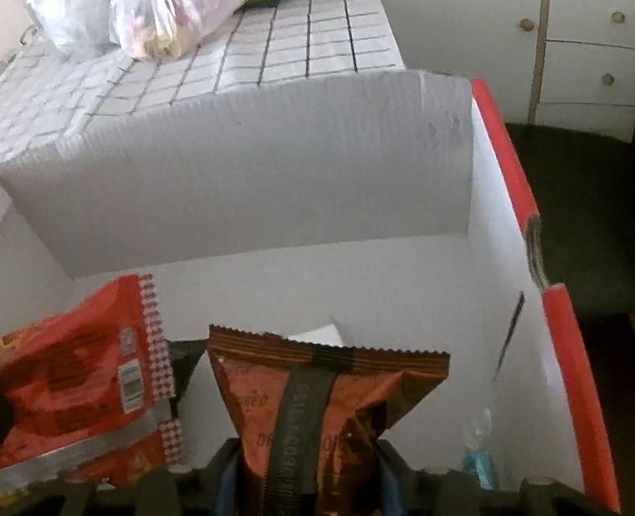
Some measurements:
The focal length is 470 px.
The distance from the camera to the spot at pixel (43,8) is 57.6 cm.
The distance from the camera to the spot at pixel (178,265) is 30.0 cm.
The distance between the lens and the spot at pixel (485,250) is 21.9 cm.
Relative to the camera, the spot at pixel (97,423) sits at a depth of 15.4 cm.
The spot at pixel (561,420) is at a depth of 11.4 cm.
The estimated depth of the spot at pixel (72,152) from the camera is 23.7 cm.
